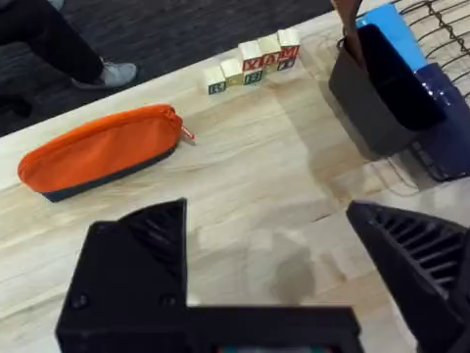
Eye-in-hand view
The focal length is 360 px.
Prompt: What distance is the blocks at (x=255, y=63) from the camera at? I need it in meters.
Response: ~0.546 m.

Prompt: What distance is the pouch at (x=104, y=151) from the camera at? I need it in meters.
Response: ~0.490 m.

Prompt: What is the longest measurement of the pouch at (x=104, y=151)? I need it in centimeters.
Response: ~23.4 cm.

